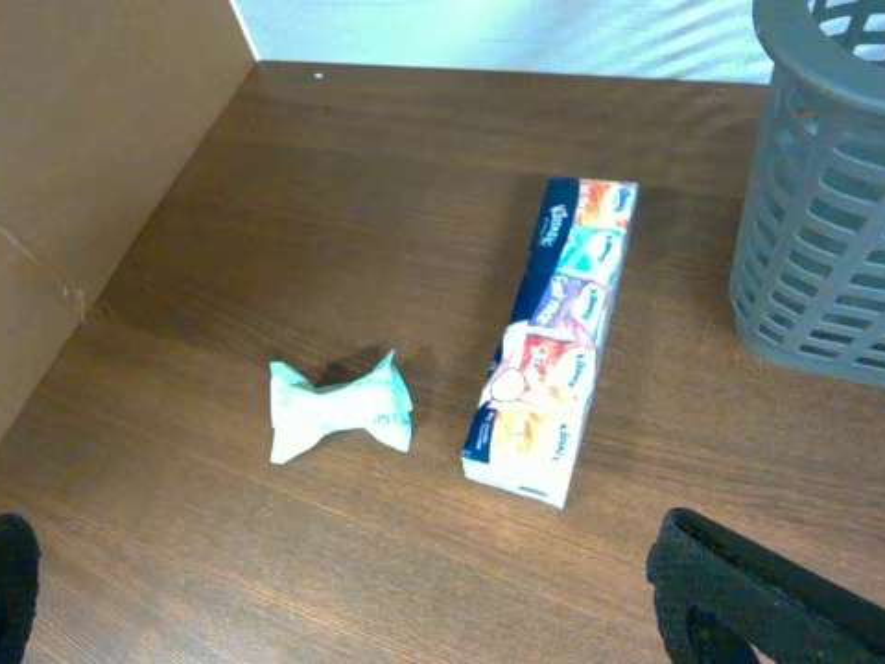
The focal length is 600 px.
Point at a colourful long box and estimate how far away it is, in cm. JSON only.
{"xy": [522, 443], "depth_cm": 40.6}
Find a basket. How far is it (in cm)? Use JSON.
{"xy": [843, 251], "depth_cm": 29.9}
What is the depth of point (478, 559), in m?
0.431
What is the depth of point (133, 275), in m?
0.673
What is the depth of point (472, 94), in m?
0.680
